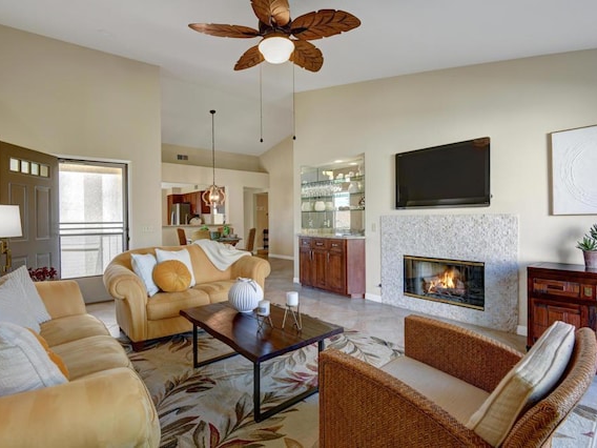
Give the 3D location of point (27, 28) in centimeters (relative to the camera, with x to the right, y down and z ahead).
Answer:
(-336, -242, 402)

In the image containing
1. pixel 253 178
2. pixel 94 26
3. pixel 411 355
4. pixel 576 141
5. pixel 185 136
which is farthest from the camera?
pixel 253 178

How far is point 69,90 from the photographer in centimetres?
443

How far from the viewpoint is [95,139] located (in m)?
4.63

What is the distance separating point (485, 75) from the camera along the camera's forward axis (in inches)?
141

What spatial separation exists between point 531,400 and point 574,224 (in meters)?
2.89

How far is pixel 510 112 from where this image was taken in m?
3.40

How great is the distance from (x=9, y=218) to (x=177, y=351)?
1861 millimetres

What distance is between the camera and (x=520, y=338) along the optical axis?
3.31m

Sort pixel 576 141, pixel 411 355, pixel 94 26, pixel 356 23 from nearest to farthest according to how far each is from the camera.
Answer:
pixel 411 355 < pixel 356 23 < pixel 576 141 < pixel 94 26

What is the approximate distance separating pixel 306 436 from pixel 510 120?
3.53 metres

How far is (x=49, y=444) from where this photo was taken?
999 mm

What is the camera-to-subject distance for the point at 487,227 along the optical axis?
3.62m

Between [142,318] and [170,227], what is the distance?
6087mm

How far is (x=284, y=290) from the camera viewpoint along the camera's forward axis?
5.58 metres

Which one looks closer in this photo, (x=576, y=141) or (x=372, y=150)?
(x=576, y=141)

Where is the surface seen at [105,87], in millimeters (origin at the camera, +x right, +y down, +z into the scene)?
(-2797, -1974, 4698)

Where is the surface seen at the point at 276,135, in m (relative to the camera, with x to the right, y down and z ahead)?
(-0.60, -2.47, 9.04)

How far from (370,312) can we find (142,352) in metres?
2.69

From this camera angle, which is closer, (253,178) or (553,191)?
(553,191)

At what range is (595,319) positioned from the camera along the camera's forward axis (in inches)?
100

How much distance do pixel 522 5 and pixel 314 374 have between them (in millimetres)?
3247
